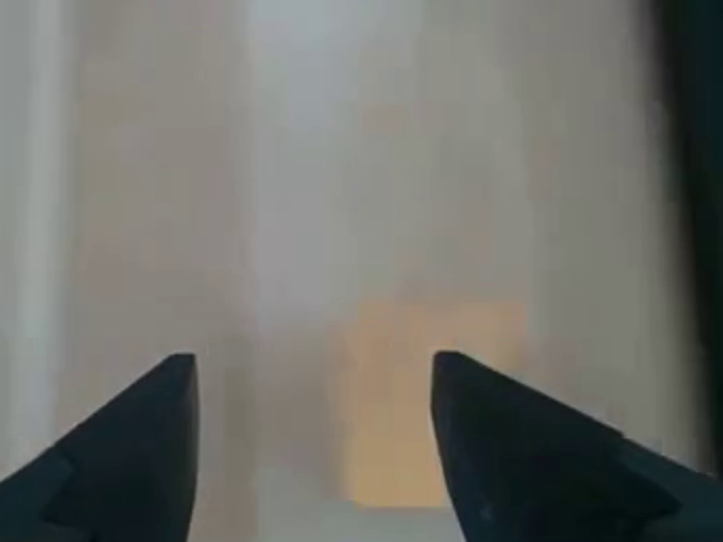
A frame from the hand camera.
> what depth is the spot at pixel (403, 494) at
No need to be exact.
about 157mm
> is the spot at pixel (300, 365) closer than 70mm to the camera
no
> How far off is the spot at pixel (684, 146) from whoever took this picture? No need to be exact.
about 169mm
